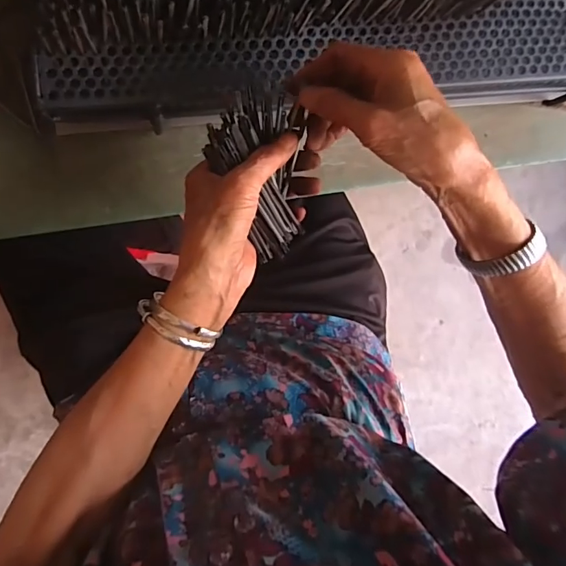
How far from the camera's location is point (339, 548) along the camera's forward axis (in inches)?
10.42

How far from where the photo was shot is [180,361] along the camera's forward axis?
0.311 meters

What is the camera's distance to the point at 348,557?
0.258m

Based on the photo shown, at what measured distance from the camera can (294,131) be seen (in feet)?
1.083

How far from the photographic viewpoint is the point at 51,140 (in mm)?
396

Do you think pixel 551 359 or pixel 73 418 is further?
pixel 551 359

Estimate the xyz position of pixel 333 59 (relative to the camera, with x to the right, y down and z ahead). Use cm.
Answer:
(3.6, -16.2, 30.3)

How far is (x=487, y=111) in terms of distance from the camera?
50.5 cm

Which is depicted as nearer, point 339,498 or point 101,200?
point 339,498

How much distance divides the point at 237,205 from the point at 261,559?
0.647ft

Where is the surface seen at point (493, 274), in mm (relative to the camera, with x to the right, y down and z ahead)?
(155, -11, 352)

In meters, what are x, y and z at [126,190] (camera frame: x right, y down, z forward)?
(-0.158, -0.095, 0.425)

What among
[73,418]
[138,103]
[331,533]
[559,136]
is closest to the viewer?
[331,533]

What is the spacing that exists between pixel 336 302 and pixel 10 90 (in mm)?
416

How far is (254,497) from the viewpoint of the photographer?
30.1cm

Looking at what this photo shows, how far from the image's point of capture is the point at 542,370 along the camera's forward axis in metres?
0.386

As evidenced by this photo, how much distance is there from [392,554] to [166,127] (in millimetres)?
382

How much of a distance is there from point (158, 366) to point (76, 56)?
0.248 m

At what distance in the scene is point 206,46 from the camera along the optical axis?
347 mm

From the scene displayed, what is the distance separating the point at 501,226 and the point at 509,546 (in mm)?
183

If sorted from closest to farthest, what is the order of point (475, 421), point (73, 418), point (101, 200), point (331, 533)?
point (331, 533) < point (73, 418) < point (101, 200) < point (475, 421)

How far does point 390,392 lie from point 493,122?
32.2 cm

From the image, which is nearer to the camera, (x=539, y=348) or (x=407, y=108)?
(x=407, y=108)
